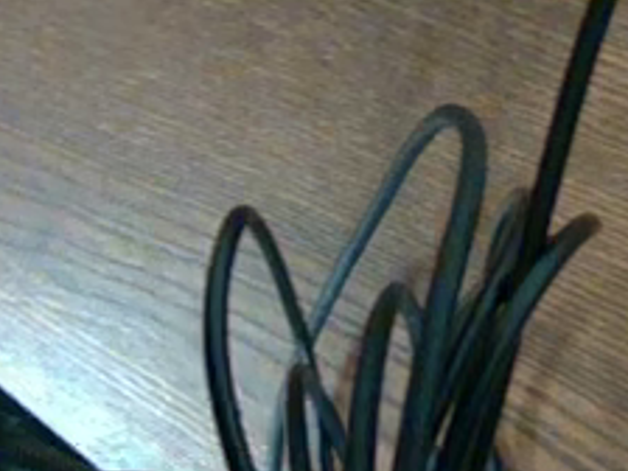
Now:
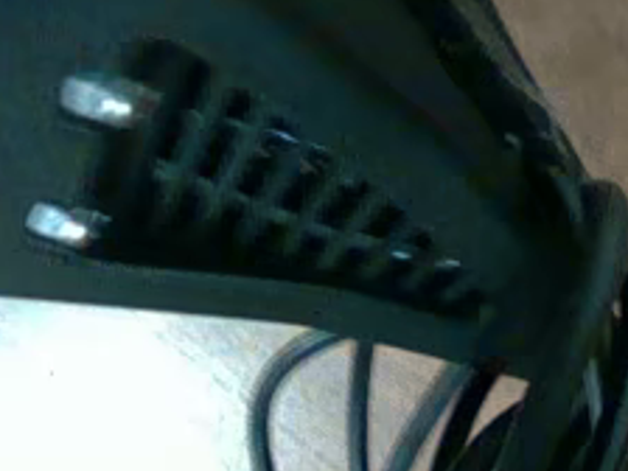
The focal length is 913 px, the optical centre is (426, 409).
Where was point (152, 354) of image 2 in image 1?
out of view
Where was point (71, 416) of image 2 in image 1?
out of view
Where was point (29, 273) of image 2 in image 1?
moved
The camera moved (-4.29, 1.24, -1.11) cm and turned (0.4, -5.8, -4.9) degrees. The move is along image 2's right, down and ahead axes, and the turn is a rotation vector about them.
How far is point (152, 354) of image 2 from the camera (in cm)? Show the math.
Same point in image 1: out of view, so can't triangulate
Depth by eye ≈ 32.9 cm
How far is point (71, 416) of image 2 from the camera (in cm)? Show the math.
Same point in image 1: out of view, so can't triangulate
Depth by eye ≈ 35.0 cm
